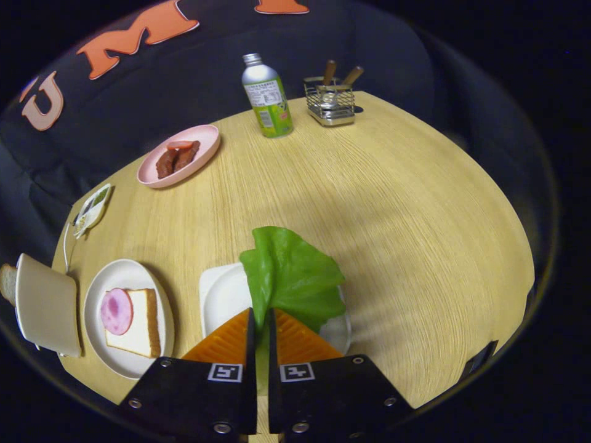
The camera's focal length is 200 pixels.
Would the point at (x=198, y=178) be more than 40 centimetres from the camera in this shot?
a. No b. Yes
Answer:
a. No
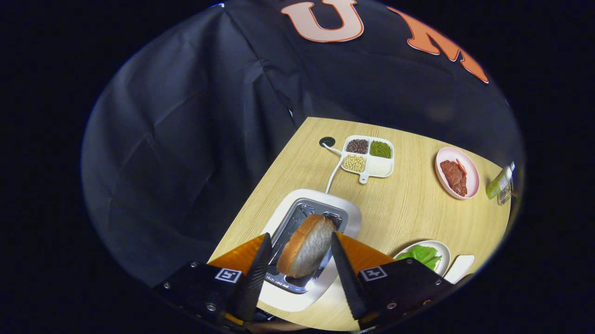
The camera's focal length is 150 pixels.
Would the point at (x=389, y=193) be more than 60 centimetres from the camera in this shot?
a. Yes b. No
Answer:
b. No
